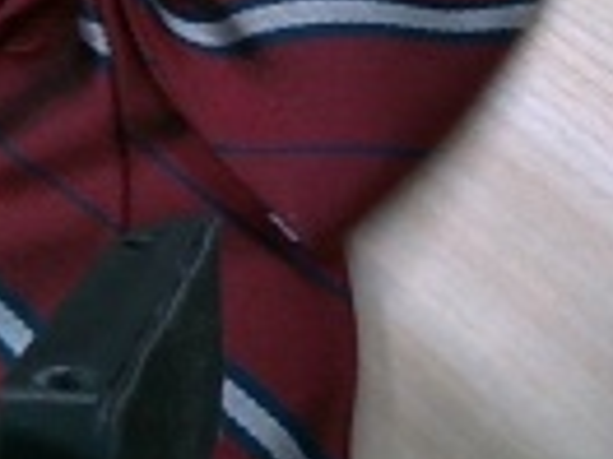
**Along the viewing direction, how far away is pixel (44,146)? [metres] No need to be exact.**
0.14 m

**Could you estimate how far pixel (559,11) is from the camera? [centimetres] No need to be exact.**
14 cm

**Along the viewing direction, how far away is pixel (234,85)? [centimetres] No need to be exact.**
13 cm

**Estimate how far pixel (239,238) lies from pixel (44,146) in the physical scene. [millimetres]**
31 mm

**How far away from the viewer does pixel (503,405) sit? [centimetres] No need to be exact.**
12 cm

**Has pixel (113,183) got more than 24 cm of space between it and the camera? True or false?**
false

